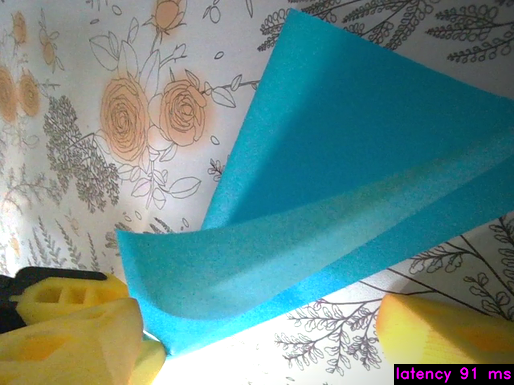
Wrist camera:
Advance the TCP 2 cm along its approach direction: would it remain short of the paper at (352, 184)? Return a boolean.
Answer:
false
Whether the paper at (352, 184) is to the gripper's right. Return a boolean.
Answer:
true
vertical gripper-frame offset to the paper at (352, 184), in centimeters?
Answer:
3.7 cm up
